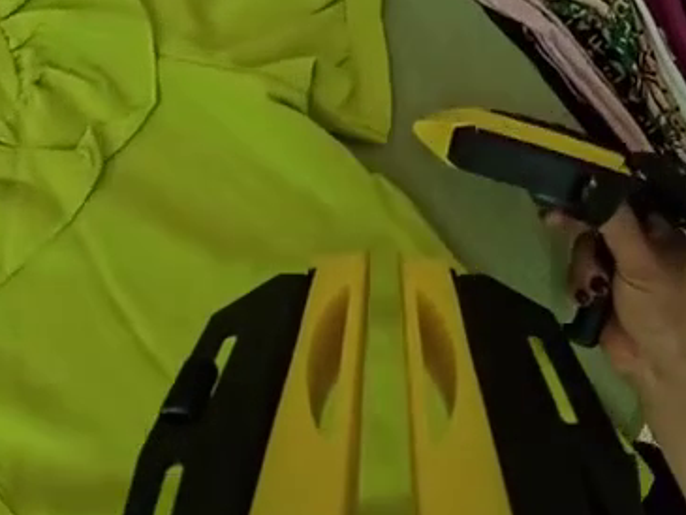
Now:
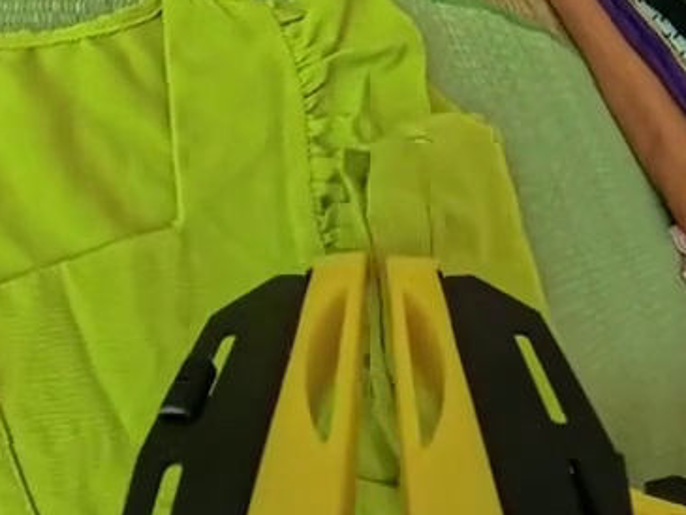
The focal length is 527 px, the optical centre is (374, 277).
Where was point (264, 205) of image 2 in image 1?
out of view
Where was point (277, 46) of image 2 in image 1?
out of view
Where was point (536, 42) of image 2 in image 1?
out of view
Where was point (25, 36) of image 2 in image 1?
out of view
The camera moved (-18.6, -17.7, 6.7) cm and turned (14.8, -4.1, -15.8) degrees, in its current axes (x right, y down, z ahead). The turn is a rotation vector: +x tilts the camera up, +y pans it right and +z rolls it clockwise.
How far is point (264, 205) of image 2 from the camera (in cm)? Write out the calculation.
Match in image 1: out of view, so can't triangulate
Depth ~ 30.0 cm
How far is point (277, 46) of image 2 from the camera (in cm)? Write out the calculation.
Match in image 1: out of view, so can't triangulate
Depth ~ 32.6 cm
